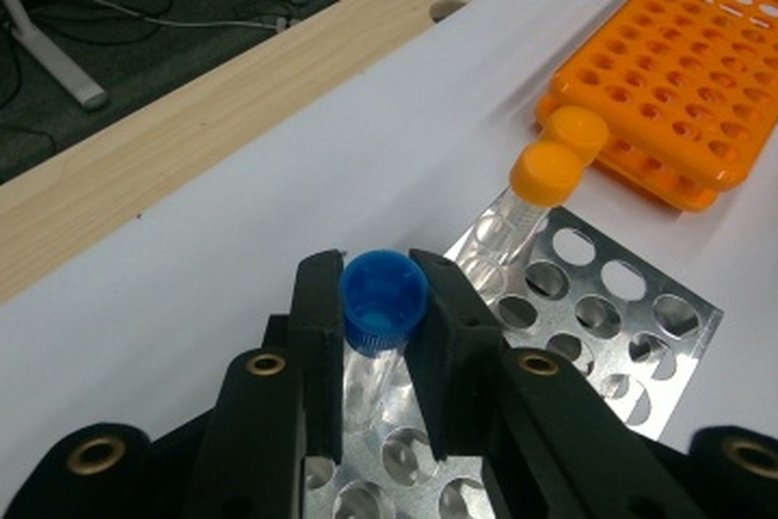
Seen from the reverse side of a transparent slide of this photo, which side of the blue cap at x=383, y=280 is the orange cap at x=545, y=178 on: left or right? left
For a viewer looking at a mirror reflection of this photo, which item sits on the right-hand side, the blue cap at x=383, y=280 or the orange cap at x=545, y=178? the blue cap
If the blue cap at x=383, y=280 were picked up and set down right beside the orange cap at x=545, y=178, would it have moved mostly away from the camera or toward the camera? away from the camera
